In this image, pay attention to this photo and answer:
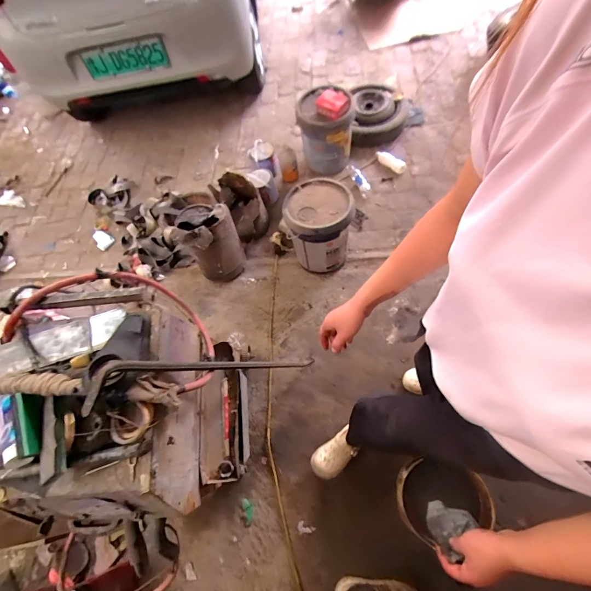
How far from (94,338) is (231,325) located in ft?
2.642

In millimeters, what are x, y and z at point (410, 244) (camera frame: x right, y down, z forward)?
(180, -80, 498)

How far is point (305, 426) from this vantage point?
51.73 inches

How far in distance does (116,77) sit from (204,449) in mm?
1791

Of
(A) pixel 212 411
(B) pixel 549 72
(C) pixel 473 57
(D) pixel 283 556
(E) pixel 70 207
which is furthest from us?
(C) pixel 473 57

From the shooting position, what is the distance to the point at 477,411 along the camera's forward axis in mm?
336

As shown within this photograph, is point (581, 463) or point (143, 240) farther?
point (143, 240)

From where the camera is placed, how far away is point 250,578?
110.2 cm

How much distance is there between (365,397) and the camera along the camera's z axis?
1.331 metres

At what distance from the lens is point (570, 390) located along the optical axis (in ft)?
0.673

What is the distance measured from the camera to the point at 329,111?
62.09 inches

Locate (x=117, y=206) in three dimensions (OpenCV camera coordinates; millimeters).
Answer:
(-1002, -503, 1788)

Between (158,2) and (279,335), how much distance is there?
1.572 m

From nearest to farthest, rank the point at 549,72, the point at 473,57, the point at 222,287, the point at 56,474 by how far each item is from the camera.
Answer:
the point at 549,72, the point at 56,474, the point at 222,287, the point at 473,57

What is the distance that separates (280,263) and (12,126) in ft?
6.703

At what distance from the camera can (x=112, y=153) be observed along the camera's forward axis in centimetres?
189.5

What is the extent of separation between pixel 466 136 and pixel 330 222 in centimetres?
115.5

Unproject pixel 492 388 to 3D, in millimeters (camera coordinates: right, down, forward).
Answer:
(180, 85, 291)

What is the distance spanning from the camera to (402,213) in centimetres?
169.6

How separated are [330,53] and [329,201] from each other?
5.302 feet

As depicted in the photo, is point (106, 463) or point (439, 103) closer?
point (106, 463)

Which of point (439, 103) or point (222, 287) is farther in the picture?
point (439, 103)

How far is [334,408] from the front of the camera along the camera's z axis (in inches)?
52.40
